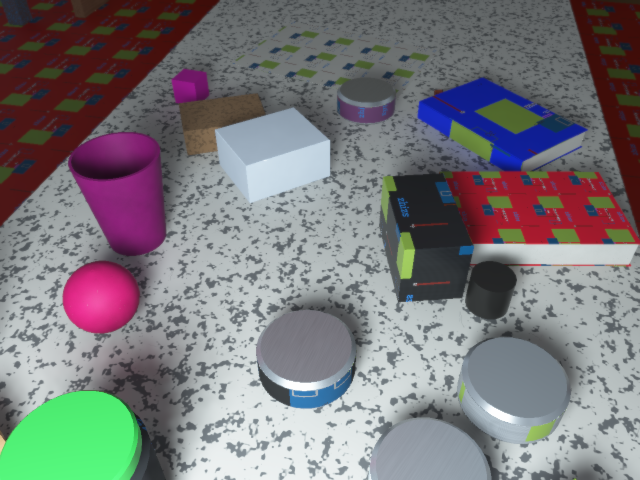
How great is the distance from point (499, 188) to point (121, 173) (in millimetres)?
421

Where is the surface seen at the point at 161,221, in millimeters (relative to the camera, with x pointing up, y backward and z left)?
(20, -618, 170)

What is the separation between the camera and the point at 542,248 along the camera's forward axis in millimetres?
592

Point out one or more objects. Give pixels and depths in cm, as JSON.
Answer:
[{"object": "ball", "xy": [101, 297], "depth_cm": 50.0}, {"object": "book", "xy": [542, 218], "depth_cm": 61.5}]

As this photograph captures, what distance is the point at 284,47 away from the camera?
102.4 centimetres

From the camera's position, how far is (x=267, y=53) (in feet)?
3.298

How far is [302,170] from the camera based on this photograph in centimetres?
70.0

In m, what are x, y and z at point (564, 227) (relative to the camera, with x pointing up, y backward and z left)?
(0.013, -0.604, -0.256)

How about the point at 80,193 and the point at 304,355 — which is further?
the point at 80,193

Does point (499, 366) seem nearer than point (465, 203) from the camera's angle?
Yes

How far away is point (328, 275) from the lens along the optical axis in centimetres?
59.8

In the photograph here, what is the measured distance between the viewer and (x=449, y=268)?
21.34 inches

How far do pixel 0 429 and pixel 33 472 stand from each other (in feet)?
0.541

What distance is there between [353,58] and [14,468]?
2.698 feet

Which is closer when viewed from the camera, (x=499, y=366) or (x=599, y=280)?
(x=499, y=366)

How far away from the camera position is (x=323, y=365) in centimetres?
47.1

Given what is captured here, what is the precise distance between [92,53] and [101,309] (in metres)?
2.363

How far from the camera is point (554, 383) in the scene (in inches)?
17.98
